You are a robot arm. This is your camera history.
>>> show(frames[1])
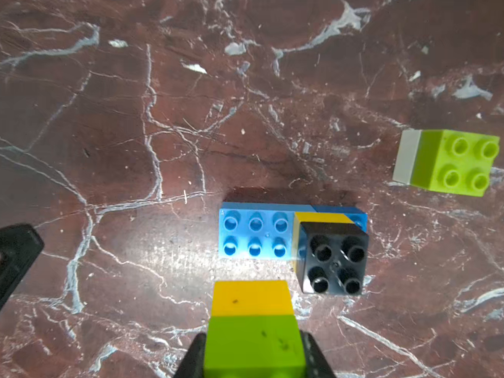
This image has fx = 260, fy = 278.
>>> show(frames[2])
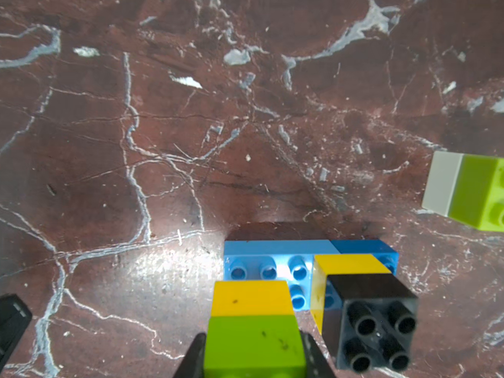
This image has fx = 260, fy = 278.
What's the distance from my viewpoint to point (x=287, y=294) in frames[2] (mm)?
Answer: Depth: 102 millimeters.
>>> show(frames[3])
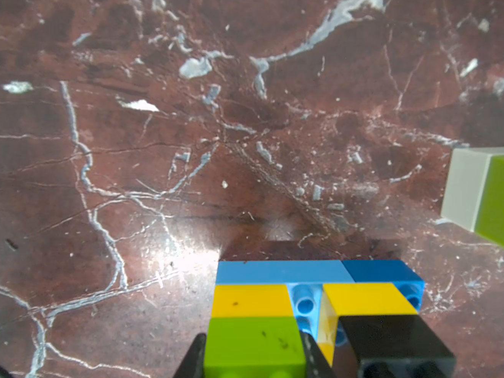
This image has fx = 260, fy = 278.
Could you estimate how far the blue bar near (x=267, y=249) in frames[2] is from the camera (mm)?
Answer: Estimated at 140 millimeters.
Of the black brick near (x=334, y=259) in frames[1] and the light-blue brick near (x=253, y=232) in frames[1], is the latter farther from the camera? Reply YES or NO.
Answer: YES
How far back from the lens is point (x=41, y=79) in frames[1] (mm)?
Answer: Depth: 169 millimeters.
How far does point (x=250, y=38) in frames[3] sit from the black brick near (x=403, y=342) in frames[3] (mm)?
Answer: That's roughly 118 millimeters.
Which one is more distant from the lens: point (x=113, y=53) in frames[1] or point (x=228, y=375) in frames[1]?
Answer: Point (x=113, y=53) in frames[1] is further away.
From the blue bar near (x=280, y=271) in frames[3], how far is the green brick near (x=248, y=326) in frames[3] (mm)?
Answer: Around 37 millimeters, point to point.
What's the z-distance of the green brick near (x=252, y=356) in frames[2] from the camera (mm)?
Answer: It's 75 millimeters away.
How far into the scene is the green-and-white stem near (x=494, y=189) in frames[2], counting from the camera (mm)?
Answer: Estimated at 116 millimeters.
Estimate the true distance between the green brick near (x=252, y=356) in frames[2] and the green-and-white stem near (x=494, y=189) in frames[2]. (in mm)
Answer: My estimate is 126 millimeters.
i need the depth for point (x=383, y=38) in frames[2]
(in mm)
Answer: Looks like 137 millimeters.
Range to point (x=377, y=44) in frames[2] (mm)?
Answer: Approximately 137 millimeters.
